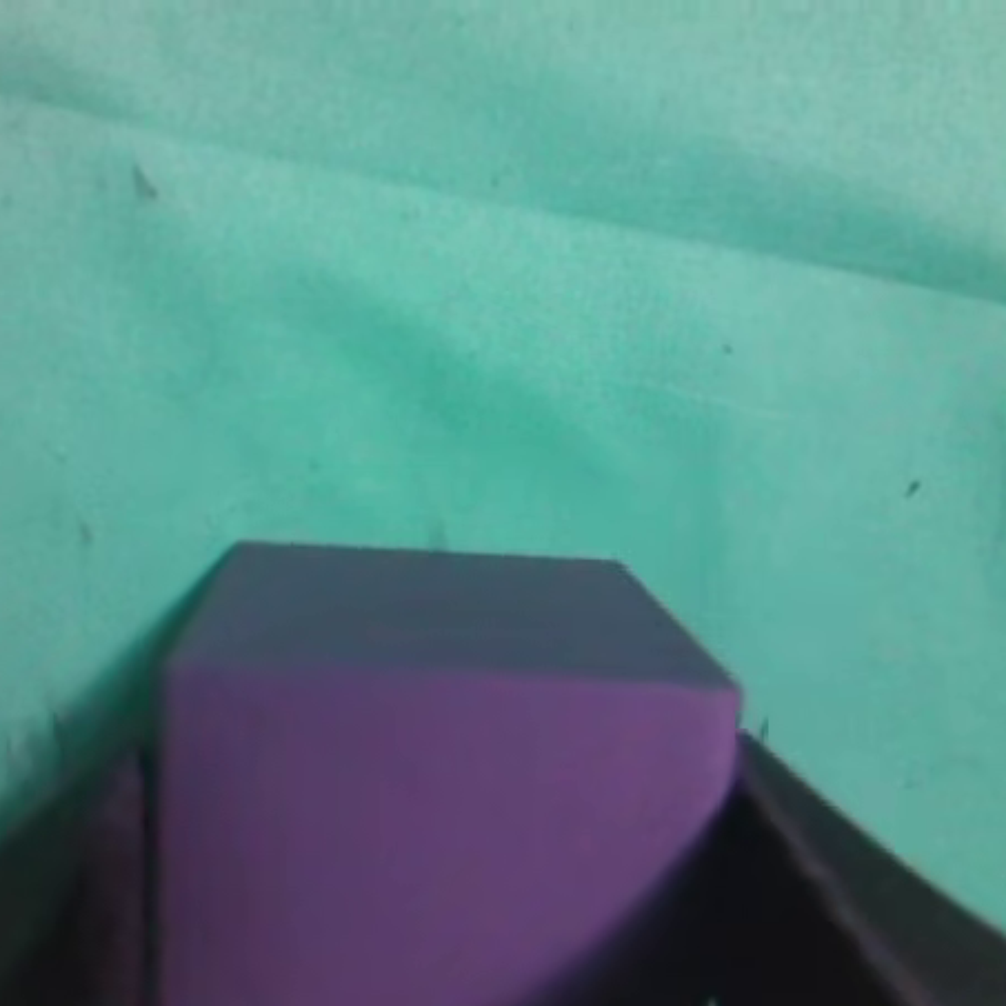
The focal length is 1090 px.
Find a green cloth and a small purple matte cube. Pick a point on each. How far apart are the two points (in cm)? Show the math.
Green cloth: at (747, 300), depth ≈ 15.3 cm
Small purple matte cube: at (440, 765), depth ≈ 9.9 cm
Difference across the image ≈ 6.7 cm
Depth difference = 15.3 - 9.9 = 5.4 cm
Distance = sqrt(difference across the image^2 + depth difference^2) = sqrt(6.7^2 + 5.4^2) = 8.6 cm
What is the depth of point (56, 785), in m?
0.154
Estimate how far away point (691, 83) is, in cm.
14.8
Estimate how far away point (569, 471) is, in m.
0.153
